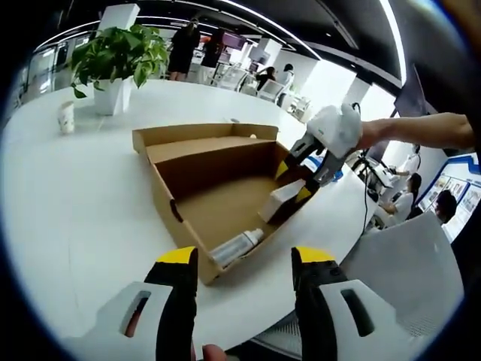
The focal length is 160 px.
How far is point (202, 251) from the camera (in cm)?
13.4
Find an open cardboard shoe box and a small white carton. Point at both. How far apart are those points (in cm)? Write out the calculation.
Open cardboard shoe box: at (197, 167), depth ≈ 24.4 cm
Small white carton: at (281, 199), depth ≈ 25.9 cm
Gap in the image plane ≈ 14.6 cm
Depth gap = 25.9 − 24.4 = 1.5 cm
Straight-line distance = √(gap in the image plane² + depth gap²) = √(14.6² + 1.5²) = 14.7 cm
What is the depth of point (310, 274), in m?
0.071
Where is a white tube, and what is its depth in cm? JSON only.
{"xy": [236, 246], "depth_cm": 20.6}
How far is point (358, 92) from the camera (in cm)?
346.8
